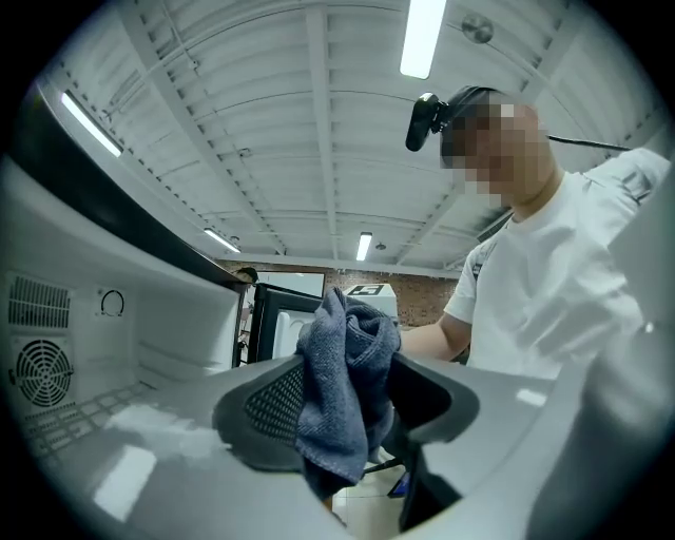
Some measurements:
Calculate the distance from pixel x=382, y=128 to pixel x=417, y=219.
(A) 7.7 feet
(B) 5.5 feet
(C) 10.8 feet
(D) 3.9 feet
(B) 5.5 feet
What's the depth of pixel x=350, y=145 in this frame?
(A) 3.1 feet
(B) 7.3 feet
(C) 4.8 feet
(C) 4.8 feet
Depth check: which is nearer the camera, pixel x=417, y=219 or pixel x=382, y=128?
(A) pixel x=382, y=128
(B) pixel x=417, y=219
(A) pixel x=382, y=128
